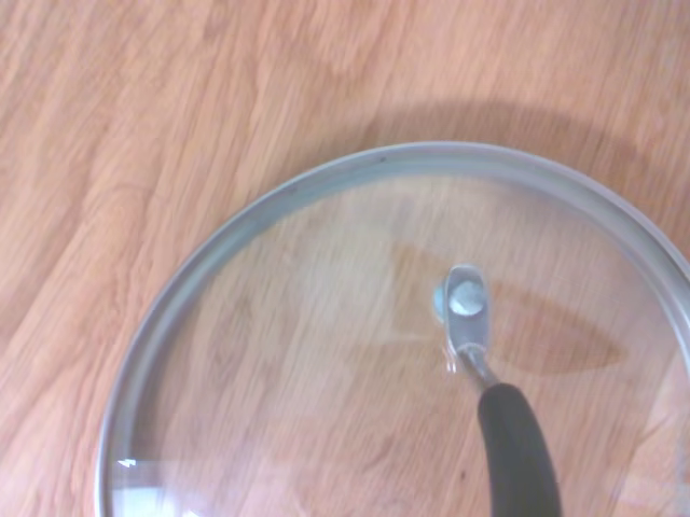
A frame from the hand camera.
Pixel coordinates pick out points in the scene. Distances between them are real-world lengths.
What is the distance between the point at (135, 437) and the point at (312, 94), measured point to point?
11.1 cm

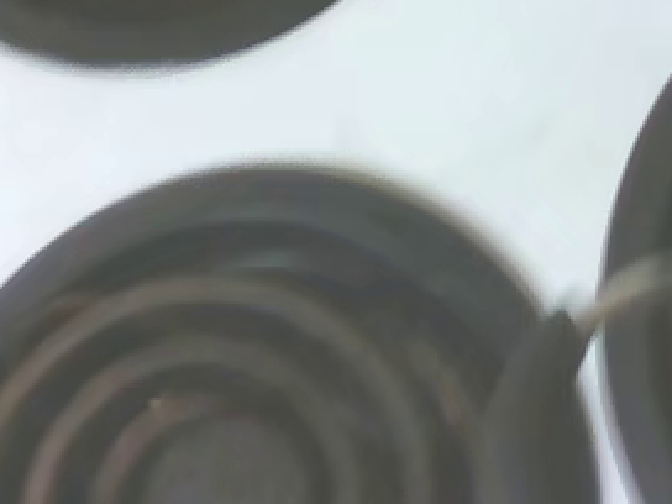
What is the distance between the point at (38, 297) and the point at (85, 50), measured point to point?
7.8 cm

